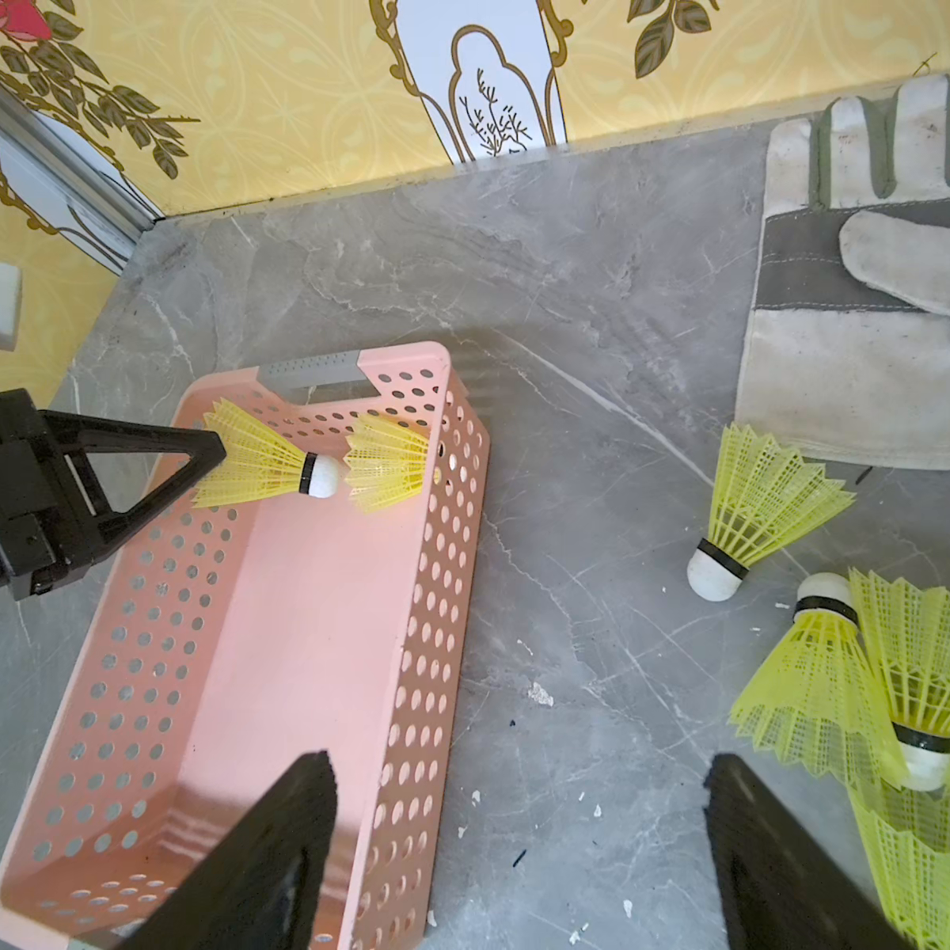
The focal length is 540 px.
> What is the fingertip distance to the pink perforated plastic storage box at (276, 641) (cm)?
I'd put it at 31.7 cm.
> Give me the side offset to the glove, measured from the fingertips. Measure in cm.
About 22.8 cm to the right.
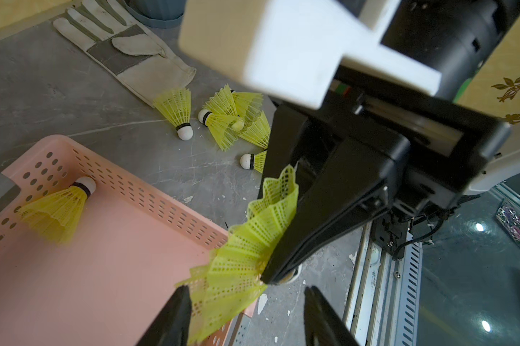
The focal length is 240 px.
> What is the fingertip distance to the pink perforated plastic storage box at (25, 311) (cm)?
I'd put it at 31.2 cm.
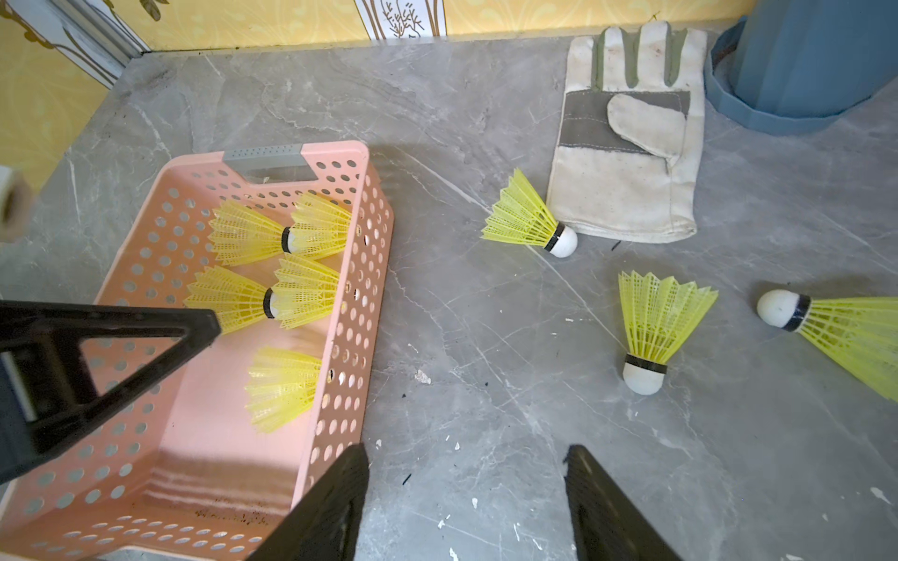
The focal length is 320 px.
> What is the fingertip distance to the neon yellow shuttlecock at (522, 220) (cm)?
I'd put it at 20.3 cm.
